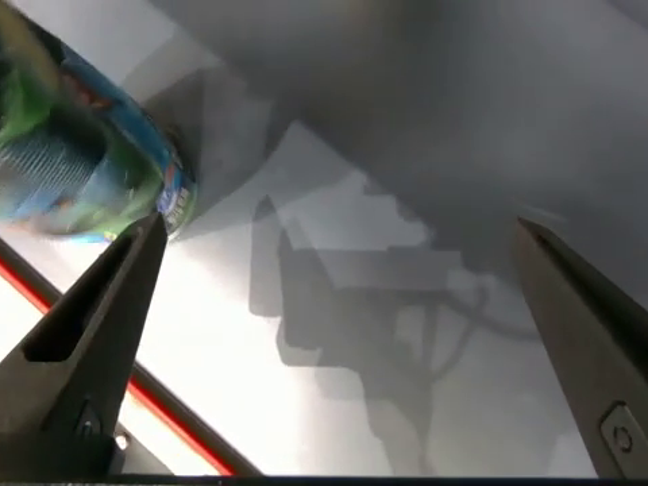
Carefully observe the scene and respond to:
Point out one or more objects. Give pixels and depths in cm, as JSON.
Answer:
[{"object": "chip can", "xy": [26, 149], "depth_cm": 9.7}]

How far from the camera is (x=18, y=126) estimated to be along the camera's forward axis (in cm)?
9.2

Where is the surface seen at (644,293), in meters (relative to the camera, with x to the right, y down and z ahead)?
(0.171, 0.027, 0.241)

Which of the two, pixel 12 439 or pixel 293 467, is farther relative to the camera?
pixel 293 467

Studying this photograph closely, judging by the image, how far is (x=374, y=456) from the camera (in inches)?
8.62

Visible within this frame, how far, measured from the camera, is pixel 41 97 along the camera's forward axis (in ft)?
0.318

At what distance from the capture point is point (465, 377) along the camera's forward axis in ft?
0.745

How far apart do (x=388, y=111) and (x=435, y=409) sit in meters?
0.157

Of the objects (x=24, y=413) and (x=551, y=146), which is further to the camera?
(x=551, y=146)

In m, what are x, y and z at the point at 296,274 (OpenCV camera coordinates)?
(-0.014, 0.016, 0.226)

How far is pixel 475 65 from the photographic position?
248 mm

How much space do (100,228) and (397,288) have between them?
143 millimetres

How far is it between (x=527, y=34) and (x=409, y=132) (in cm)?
9.1

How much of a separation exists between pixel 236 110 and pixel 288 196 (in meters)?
0.055

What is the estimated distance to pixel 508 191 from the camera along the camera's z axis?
0.241 meters

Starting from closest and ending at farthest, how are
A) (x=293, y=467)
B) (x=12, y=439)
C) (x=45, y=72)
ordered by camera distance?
(x=12, y=439), (x=45, y=72), (x=293, y=467)

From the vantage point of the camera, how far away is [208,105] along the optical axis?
23.3 cm

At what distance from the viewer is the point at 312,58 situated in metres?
0.241
